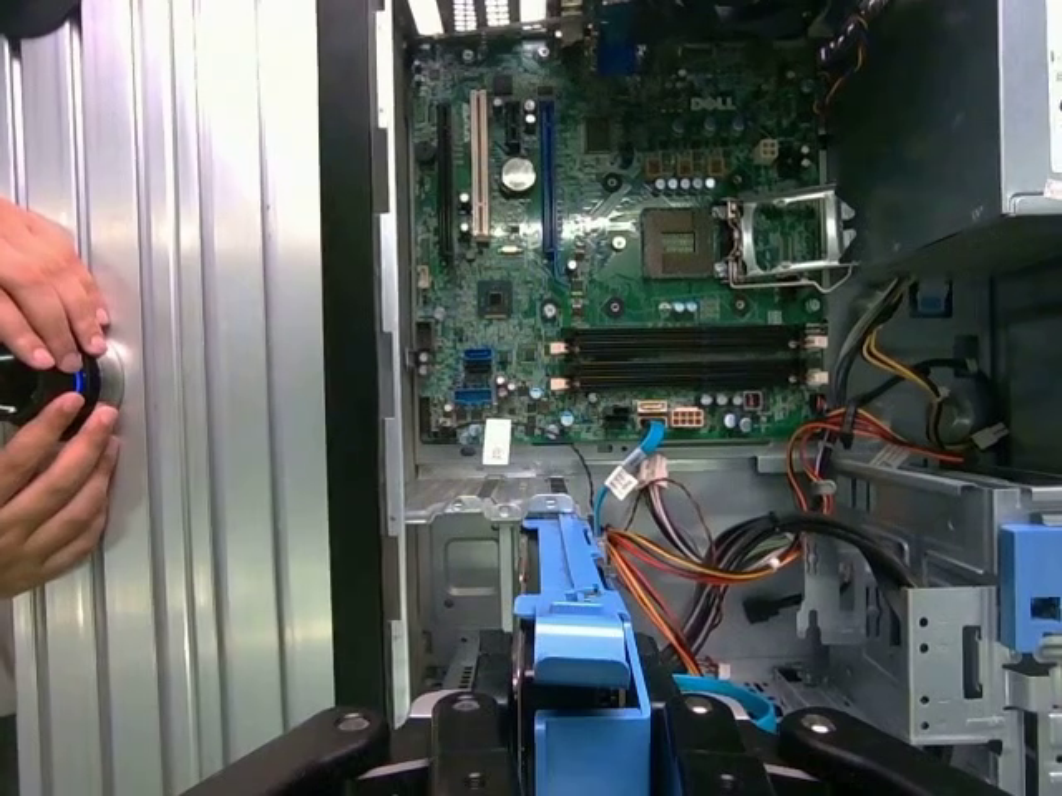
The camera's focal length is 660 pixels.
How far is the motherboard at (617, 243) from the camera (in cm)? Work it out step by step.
Actual size ≈ 22.8 cm
Edge pixels: (614, 55), (621, 439)
Size in the image = sqrt((621 - 614)^2 + (439 - 55)^2) = 384 px
Depth = focal length * actual size / size in the image = 660 * 22.8 / 384 = 39.2 cm
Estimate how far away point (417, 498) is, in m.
0.308
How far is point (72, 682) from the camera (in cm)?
41.7
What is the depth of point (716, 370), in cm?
38.7
